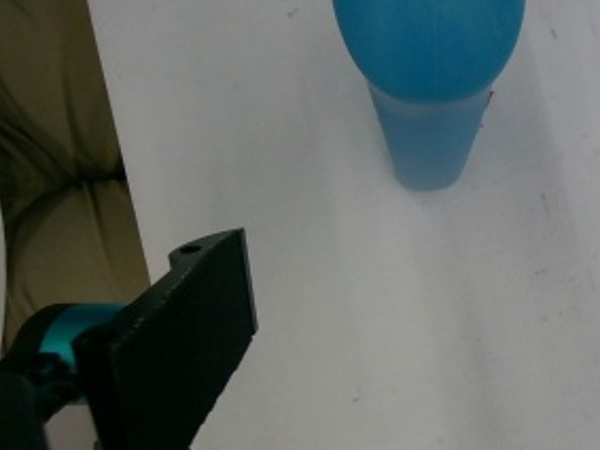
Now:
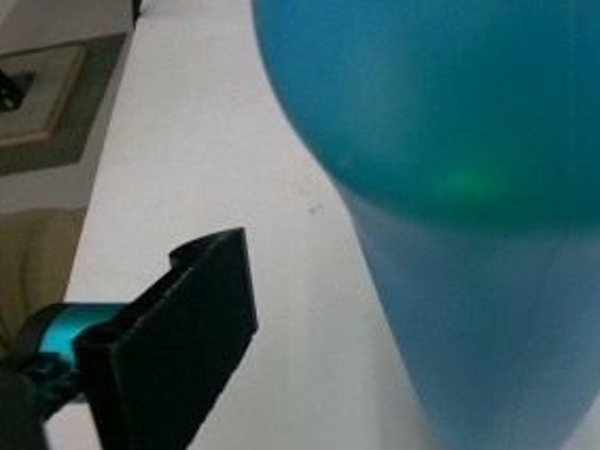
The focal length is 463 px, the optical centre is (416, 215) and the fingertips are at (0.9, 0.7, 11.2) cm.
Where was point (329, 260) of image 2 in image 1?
[310, 57]
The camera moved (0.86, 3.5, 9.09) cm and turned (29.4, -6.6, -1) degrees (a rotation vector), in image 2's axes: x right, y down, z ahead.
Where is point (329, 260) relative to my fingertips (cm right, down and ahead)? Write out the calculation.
In image 1: (310, 57)
Lens distortion: small
With the camera's turn undone = (310, 57) rotated by (-29.4, 6.6, 1) degrees = (369, 301)
Shift in y = 301 - 260 = 41 px
Pixels from centre = 301 - 215 = 86 px
Depth = (focal length × move down - pixels from centre × move ahead) / shift = (463 × 3.5 - 86 × 9.09) / 41 = (1620.5 - 781.74) / 41 = 838.76 / 41 = 20.5 cm
Right of the camera = (x - centre x) × depth / focal length = (329 - 416) × 20.5 / 463 = -3.9 cm
Down from the camera = (y - centre y) × depth / focal length = (260 - 215) × 20.5 / 463 = 2.0 cm
Offset = (right, down, depth) - fingertips = (-3.9, 2.0, 20.5) - (0.9, 0.7, 11.2) = (-4.8, 1.3, 9.3) cm
Would closing now pinch that exact spot? no
